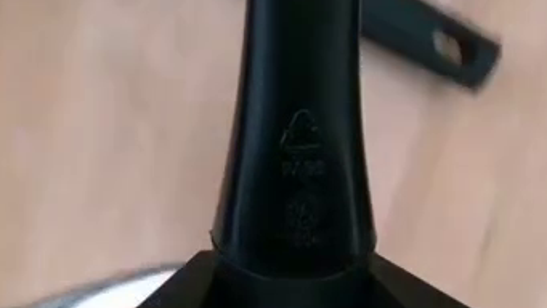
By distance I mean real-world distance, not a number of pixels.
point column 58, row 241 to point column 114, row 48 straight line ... 7.6 centimetres
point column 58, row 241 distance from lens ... 19.3 centimetres
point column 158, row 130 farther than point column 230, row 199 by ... 11.2 centimetres
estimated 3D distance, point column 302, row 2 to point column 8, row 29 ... 14.8 centimetres
